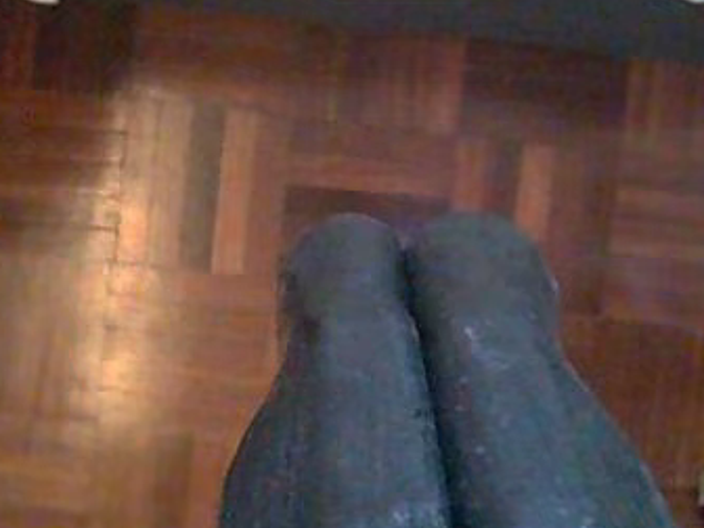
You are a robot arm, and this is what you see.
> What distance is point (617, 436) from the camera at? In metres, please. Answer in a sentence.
Seen from the camera, point (617, 436) lies at a depth of 0.065 m.
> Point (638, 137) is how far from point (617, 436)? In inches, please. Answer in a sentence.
The 3D distance between point (617, 436) and point (638, 137) comes to 24.3 in.
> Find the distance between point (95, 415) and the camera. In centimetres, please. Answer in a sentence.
The camera sees point (95, 415) at a depth of 66.8 cm.
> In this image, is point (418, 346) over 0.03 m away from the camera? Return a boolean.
True
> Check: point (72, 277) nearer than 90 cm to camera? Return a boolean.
True
